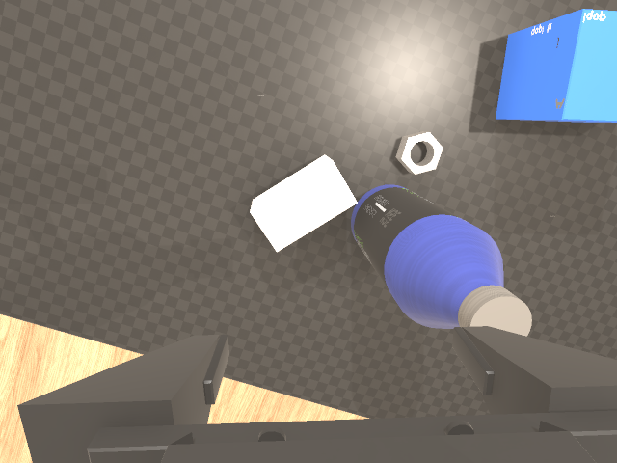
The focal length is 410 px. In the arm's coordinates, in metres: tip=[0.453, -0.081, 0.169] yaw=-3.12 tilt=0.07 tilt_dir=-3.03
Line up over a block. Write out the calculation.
Block: at (302, 203)
Spot straight below the gripper: (299, 204)
Gap right in the image ≈ 0.002 m
Gap up in the image ≈ 0.001 m
Image right, in the arm's axes = (cos(yaw), sin(yaw)) = (cos(-3.12), sin(-3.12)) = (-1.000, -0.022)
Image up, in the arm's axes = (-sin(yaw), cos(yaw)) = (0.022, -1.000)
Move = gap right × image right + gap up × image up = 0.002 × (-1.000, -0.022) + 0.001 × (0.022, -1.000) = (-0.002, -0.001) m
Goal = tip + move = (0.453, -0.081) + (-0.002, -0.001) = (0.451, -0.082) m
Distance to move = √((-0.002)² + (-0.001)²) = 0.002 m
Already lined up (within 0.02 m)? 0.002 < 0.02, so yes
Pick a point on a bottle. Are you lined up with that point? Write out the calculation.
Bottle: at (436, 262)
Spot straight below the gripper: (299, 204)
Gap right in the image ≈ 0.068 m
Gap up in the image ≈ -0.013 m
Image right, in the arm's axes = (cos(yaw), sin(yaw)) = (cos(-3.12), sin(-3.12)) = (-1.000, -0.022)
Image up, in the arm's axes = (-sin(yaw), cos(yaw)) = (0.022, -1.000)
Move = gap right × image right + gap up × image up = 0.068 × (-1.000, -0.022) + (-0.013) × (0.022, -1.000) = (-0.068, 0.012) m
Goal = tip + move = (0.453, -0.081) + (-0.068, 0.012) = (0.385, -0.069) m
Distance to move = √((-0.068)² + 0.012²) = 0.069 m
Lined up (within 0.02 m)? 0.069 ≥ 0.02, so no
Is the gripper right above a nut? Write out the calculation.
Nut: at (430, 154)
Spot straight below the gripper: (299, 204)
Gap right in the image ≈ 0.118 m
Gap up in the image ≈ 0.029 m
Image right, in the arm's axes = (cos(yaw), sin(yaw)) = (cos(-3.12), sin(-3.12)) = (-1.000, -0.022)
Image up, in the arm's axes = (-sin(yaw), cos(yaw)) = (0.022, -1.000)
Move = gap right × image right + gap up × image up = 0.118 × (-1.000, -0.022) + 0.029 × (0.022, -1.000) = (-0.117, -0.032) m
Goal = tip + move = (0.453, -0.081) + (-0.117, -0.032) = (0.336, -0.113) m
Distance to move = √((-0.117)² + (-0.032)²) = 0.121 m
Lined up (within 0.02 m)? 0.121 ≥ 0.02, so no
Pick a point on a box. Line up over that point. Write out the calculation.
Box: at (562, 69)
Spot straight below the gripper: (299, 204)
Gap right in the image ≈ 0.181 m
Gap up in the image ≈ 0.090 m
Image right, in the arm's axes = (cos(yaw), sin(yaw)) = (cos(-3.12), sin(-3.12)) = (-1.000, -0.022)
Image up, in the arm's axes = (-sin(yaw), cos(yaw)) = (0.022, -1.000)
Move = gap right × image right + gap up × image up = 0.181 × (-1.000, -0.022) + 0.090 × (0.022, -1.000) = (-0.179, -0.094) m
Goal = tip + move = (0.453, -0.081) + (-0.179, -0.094) = (0.274, -0.175) m
Distance to move = √((-0.179)² + (-0.094)²) = 0.202 m
Already lined up (within 0.02 m)? 0.202 ≥ 0.02, so no
